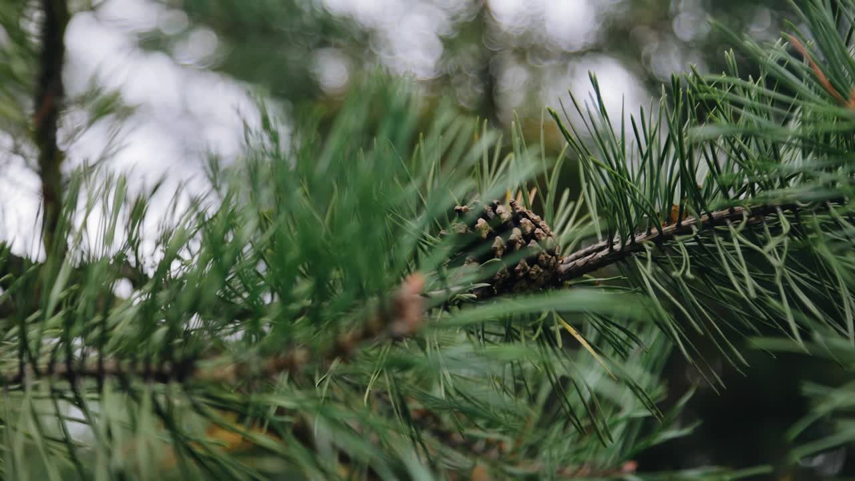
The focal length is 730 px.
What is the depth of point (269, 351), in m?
0.229
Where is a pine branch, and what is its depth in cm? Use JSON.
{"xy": [659, 237], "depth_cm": 30.6}
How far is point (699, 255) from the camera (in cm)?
30.6
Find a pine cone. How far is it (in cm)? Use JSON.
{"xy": [507, 246], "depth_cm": 28.1}
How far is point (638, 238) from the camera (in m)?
0.314
